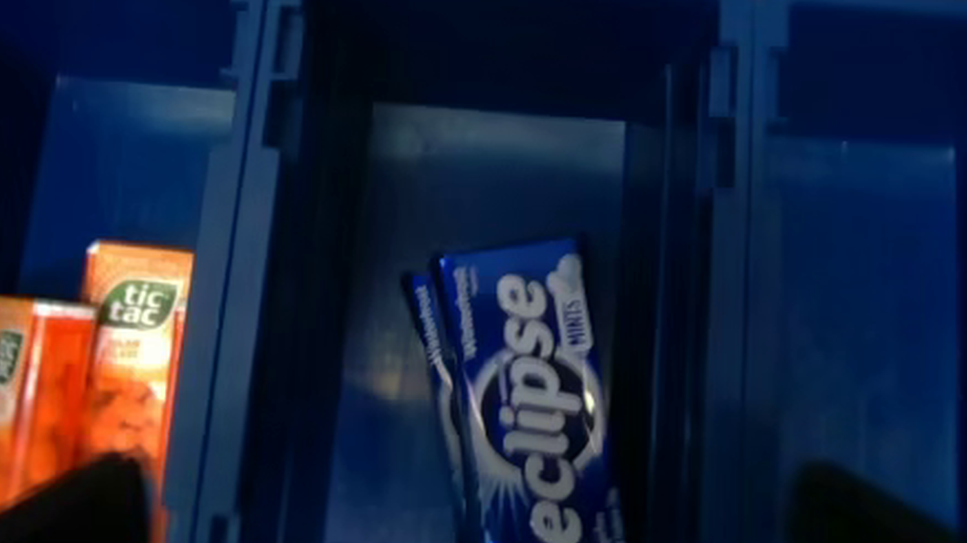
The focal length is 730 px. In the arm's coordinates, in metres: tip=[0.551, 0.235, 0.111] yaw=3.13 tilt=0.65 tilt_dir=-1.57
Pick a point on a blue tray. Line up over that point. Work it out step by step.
Blue tray: at (859, 173)
Where the gripper would land: (481, 410)
Offset right in the image ≈ 0.116 m
Offset up in the image ≈ 0.073 m
Image right, in the arm's axes = (cos(yaw), sin(yaw)) = (cos(3.13), sin(3.13)) = (-1.000, 0.012)
Image up, in the arm's axes = (-sin(yaw), cos(yaw)) = (-0.012, -1.000)
Move = offset right * image right + offset up * image up = 0.116 * (-1.000, 0.012) + 0.073 * (-0.012, -1.000) = (-0.117, -0.072) m
Goal = tip + move = (0.551, 0.235) + (-0.117, -0.072) = (0.434, 0.163) m
Distance to move = sqrt((-0.117)^2 + (-0.072)^2) = 0.137 m
Lined up before moving (within 0.02 m)? 0.137 >= 0.02, so no
